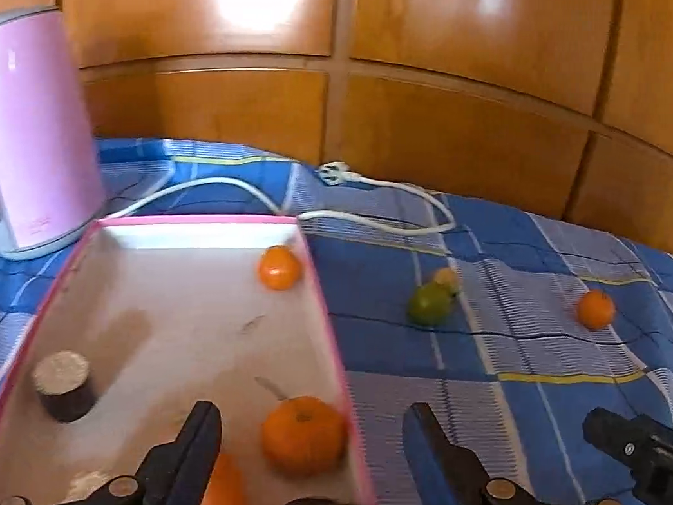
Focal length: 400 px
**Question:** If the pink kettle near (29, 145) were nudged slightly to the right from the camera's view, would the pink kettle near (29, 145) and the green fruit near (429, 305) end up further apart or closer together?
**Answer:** closer together

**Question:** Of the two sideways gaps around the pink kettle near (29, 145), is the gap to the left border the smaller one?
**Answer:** yes

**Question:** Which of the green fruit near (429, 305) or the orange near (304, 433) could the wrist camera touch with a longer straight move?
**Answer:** the green fruit

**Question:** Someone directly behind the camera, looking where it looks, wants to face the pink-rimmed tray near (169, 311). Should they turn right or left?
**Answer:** left

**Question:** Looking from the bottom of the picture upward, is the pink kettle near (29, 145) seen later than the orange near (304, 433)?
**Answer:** yes

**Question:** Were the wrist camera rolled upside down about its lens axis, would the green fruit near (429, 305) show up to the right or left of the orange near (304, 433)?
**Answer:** left

